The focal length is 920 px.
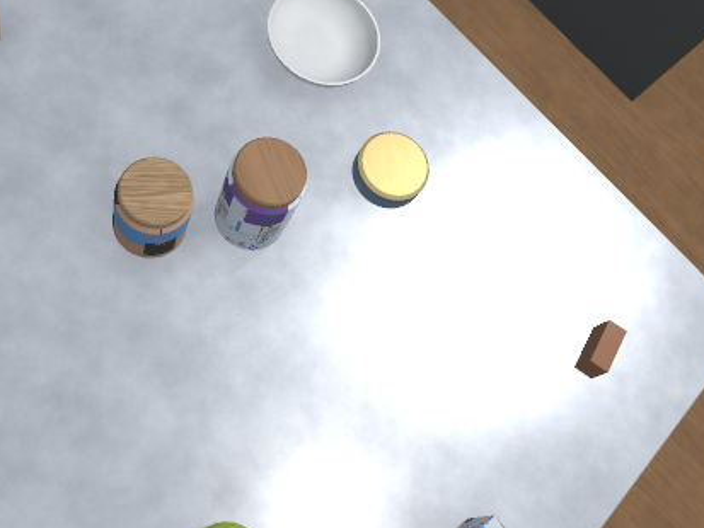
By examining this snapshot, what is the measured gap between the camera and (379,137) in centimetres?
104.6

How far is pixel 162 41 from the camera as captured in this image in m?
1.051

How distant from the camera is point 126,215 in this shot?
0.883 metres

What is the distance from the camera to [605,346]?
40.81 inches

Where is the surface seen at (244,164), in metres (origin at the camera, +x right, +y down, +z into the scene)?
(-0.103, -0.096, 0.884)

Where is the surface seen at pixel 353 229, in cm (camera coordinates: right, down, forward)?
(0.2, -4.0, 104.2)

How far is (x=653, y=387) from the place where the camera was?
1.081 meters

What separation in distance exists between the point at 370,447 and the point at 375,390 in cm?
6.0

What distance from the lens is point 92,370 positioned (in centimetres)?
92.2

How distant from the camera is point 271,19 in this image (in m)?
1.064

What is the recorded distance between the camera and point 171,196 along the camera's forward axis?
89.0 centimetres

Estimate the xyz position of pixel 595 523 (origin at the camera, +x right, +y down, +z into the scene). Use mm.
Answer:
(268, 285, 1011)

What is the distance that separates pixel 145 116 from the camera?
3.339 ft
